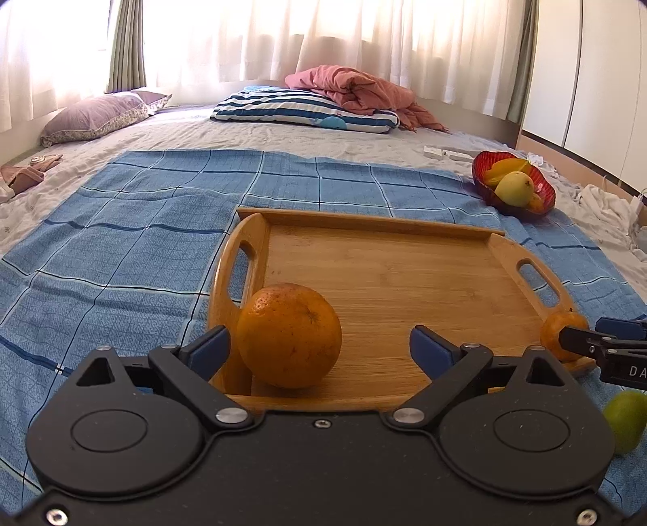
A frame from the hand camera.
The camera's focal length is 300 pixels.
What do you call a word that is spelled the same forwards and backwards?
A palindrome
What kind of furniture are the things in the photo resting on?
They are resting on a bed.
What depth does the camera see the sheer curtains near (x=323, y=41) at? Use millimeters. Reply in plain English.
Measured from the camera, the sheer curtains near (x=323, y=41) is 1276 millimetres away.
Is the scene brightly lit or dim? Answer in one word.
Bright
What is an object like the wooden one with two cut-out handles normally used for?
It is normally used for carrying and serving food or drinks.
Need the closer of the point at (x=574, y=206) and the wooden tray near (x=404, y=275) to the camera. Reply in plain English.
Depth-wise, of the point at (x=574, y=206) and the wooden tray near (x=404, y=275), the nearer is the wooden tray near (x=404, y=275).
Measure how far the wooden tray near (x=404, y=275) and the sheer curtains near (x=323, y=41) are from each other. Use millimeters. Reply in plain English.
The wooden tray near (x=404, y=275) and the sheer curtains near (x=323, y=41) are 1489 millimetres apart.
